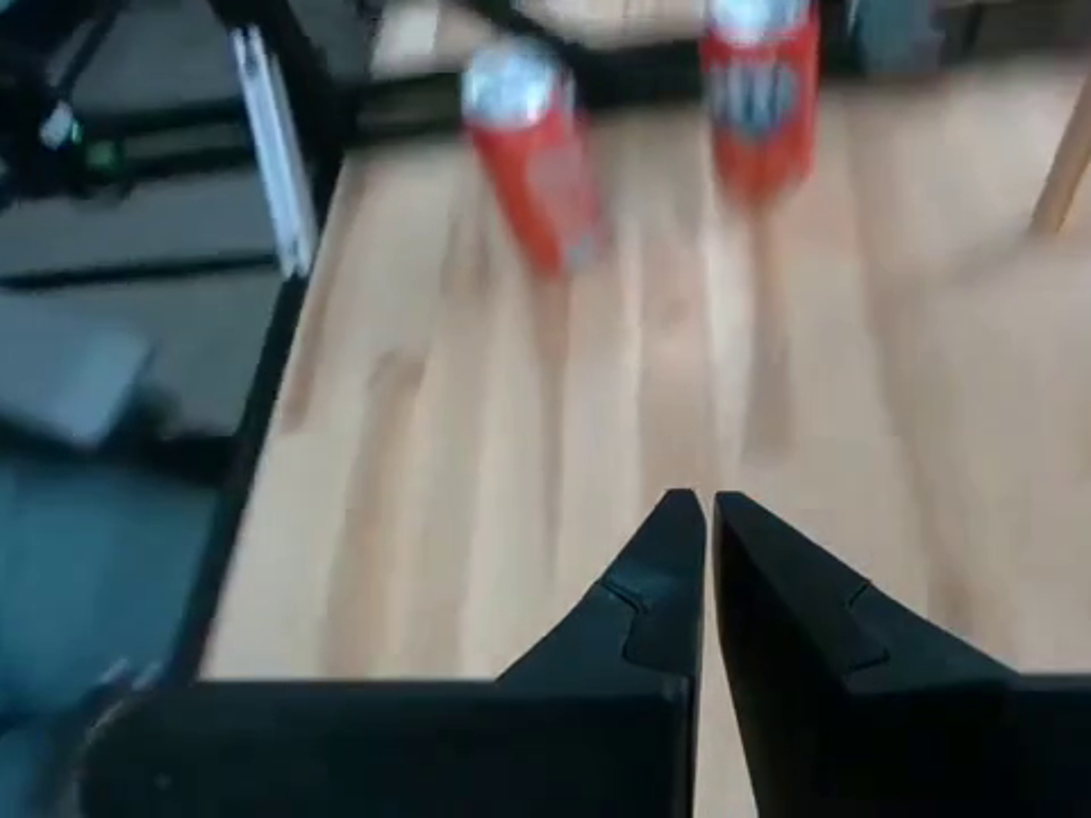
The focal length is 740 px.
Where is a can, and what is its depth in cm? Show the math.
Position in the image: (521, 114)
Edge pixels: (484, 171), (587, 143)
Size in the image = sqrt((587 - 484)^2 + (171 - 143)^2) = 107 px
Actual size: about 5.7 cm
Distance from the camera = focal length * actual size / size in the image = 740 * 5.7 / 107 = 39.4 cm
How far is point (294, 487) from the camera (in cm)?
42.4
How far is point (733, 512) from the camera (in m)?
0.098
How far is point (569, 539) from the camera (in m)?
0.383
